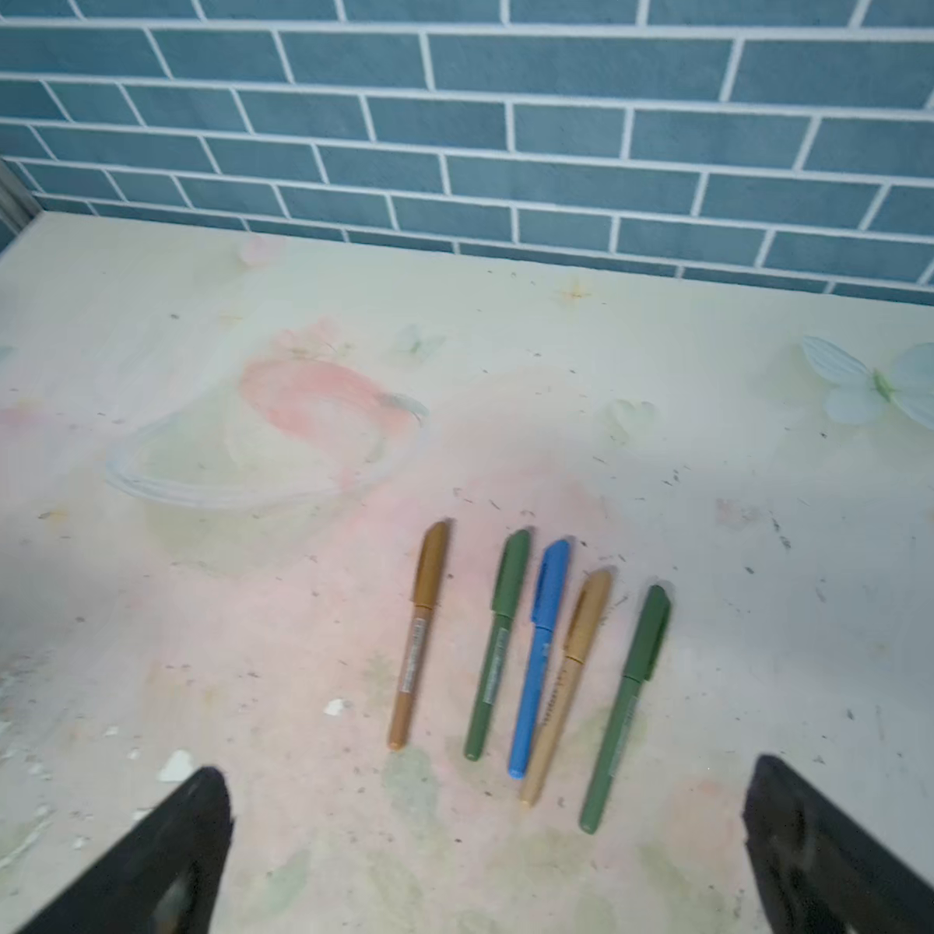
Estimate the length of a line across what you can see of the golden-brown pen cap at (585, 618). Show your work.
Real size ≈ 5.7 cm
Edge pixels: (572, 658), (602, 569)
Apparent size = √((602 − 572)² + (658 − 569)²) = 94 px
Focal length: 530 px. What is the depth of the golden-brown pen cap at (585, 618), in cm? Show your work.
Distance = focal length × real size ÷ apparent size = 530 × 5.7 ÷ 94 = 32.1 cm
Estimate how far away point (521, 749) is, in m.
0.307
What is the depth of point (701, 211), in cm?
43.3
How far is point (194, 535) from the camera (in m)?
0.405
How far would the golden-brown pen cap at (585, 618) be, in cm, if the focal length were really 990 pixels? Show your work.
Distance = focal length × real size ÷ apparent size = 990 × 5.7 ÷ 94 = 60.0 cm
